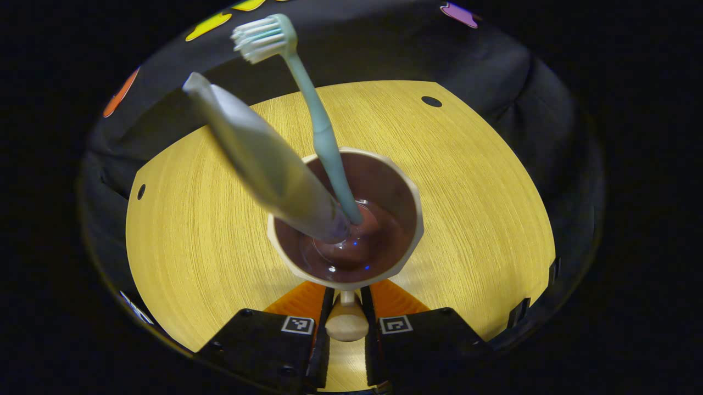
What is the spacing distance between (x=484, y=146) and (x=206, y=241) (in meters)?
0.658

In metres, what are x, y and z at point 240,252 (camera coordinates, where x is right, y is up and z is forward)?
(-0.181, -0.095, 0.242)

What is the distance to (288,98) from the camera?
1.200 ft

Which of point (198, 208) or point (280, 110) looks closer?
point (198, 208)

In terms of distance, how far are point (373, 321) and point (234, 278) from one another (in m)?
0.275

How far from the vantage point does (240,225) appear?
0.849 ft

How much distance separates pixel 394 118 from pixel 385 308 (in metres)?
0.389

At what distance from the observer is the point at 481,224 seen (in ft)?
0.828

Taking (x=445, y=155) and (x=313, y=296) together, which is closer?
(x=313, y=296)

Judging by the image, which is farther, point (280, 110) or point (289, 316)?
point (280, 110)

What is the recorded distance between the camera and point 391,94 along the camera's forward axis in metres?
0.372

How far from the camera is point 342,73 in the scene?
1.100ft

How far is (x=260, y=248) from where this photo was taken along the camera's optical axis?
0.244 metres

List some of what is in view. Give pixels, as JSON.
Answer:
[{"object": "pale green toothbrush", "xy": [321, 126]}, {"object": "cream cup", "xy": [406, 230]}, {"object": "wooden table", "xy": [483, 208]}, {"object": "white toothpaste tube", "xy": [258, 153]}]

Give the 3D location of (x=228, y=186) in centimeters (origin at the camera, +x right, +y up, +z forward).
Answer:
(-23.8, 3.4, 28.7)

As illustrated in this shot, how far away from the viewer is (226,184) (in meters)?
0.290

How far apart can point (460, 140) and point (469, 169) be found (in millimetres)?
90

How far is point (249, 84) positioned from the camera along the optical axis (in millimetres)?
298
